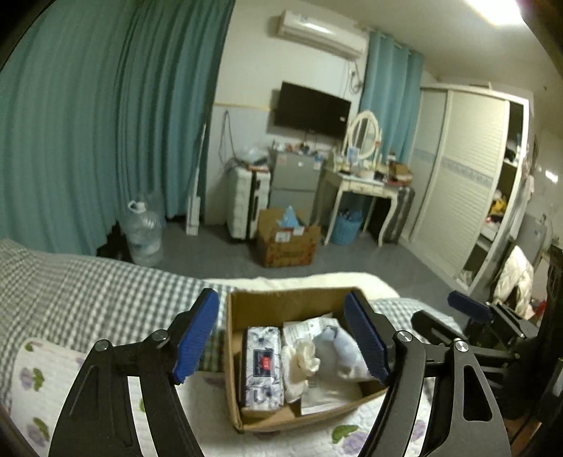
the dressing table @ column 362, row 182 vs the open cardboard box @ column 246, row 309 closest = open cardboard box
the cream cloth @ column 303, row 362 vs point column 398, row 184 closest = cream cloth @ column 303, row 362
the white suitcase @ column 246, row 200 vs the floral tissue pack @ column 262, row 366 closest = floral tissue pack
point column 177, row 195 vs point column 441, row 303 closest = point column 441, row 303
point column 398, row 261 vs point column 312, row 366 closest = point column 312, row 366
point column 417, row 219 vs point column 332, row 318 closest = point column 332, row 318
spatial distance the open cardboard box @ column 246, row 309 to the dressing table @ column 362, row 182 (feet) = 6
